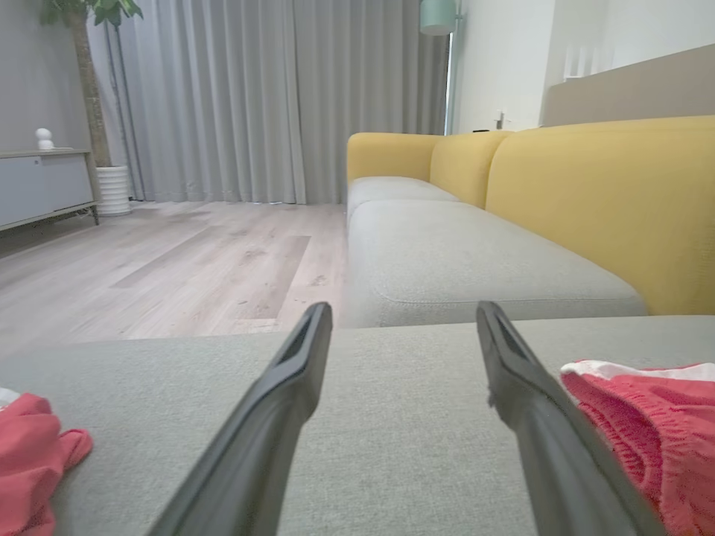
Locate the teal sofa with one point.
Can't see any teal sofa
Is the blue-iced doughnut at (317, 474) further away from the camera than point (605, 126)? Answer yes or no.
No blue-iced doughnut visible
Give me the depth of point (52, 318). Answer in feet.
4
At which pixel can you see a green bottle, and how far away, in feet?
Green bottle not visible
Give the depth of point (205, 115) relative to the camera. Answer in feet.
11
What depth would a depth sensor at the camera report for the sofa at (661, 208)? Answer in feet.
2
Find the wood floor. Give the pixel, then the depth in feet.
(148, 267), 6 feet
Where in the image do you see a low cabinet, and how far from the camera (in feet)?
(6, 187), 6 feet
